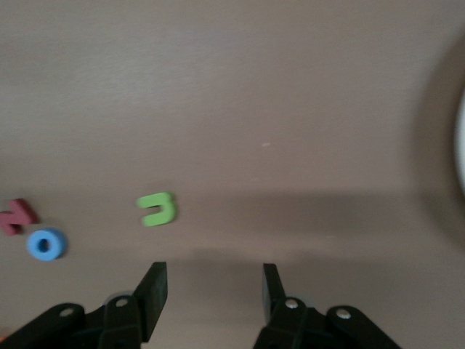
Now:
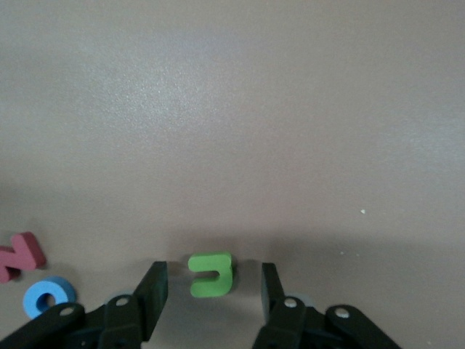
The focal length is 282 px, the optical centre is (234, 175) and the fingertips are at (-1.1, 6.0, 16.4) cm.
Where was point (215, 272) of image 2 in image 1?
[159, 206]
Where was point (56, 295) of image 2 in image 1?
[51, 240]
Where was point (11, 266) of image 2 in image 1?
[12, 223]
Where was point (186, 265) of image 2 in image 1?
[137, 204]
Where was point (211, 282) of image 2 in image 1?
[157, 214]
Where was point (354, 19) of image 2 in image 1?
out of view
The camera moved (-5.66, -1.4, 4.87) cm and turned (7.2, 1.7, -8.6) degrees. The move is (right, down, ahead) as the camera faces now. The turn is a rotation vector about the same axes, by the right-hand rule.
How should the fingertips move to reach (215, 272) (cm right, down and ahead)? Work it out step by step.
Match in image 1: (159, 206)
Lens distortion: small
Without the rotation = (159, 206) rotated by (-7.2, -1.7, 8.6) degrees = (142, 230)
Shift in x = 142 - 215 = -73 px
Pixels from centre = 142 - 234 = -92 px
Depth = (focal length * move right - pixels from centre * move ahead) / shift = (282 * (-5.66) - (-92) * 4.87) / (-73) = (-1596.12 - (-448.04)) / (-73) = -1148.08 / (-73) = 15.7 cm
Right of the camera = (x - centre x) * depth / focal length = (215 - 234) * 15.7 / 282 = -1.1 cm
Down from the camera = (y - centre y) * depth / focal length = (272 - 175) * 15.7 / 282 = 5.4 cm
From the fingertips = (right, down, depth) - fingertips = (-1.1, 5.4, 15.7) - (-1.1, 6.0, 16.4) = (0.0, -0.6, -0.7) cm
Between the fingers? yes
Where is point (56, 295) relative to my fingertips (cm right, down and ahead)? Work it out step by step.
Match in image 1: (51, 240)
Lens distortion: small
Without the rotation = (51, 240) rotated by (-7.2, -1.7, 8.6) degrees = (22, 249)
Shift in y = 249 - 295 = -46 px
Pixels from centre = 249 - 175 = 74 px
Depth = (focal length * move down - pixels from centre * move ahead) / shift = (282 * (-1.4) - 74 * 4.87) / (-46) = (-394.8 - 360.38) / (-46) = -755.18 / (-46) = 16.4 cm
Right of the camera ≈ -10.5 cm
Down from the camera ≈ 7.1 cm
From the fingertips = (right, down, depth) - fingertips = (-10.5, 7.1, 16.4) - (-1.1, 6.0, 16.4) = (-9.4, 1.1, 0.0) cm
Between the fingers? no
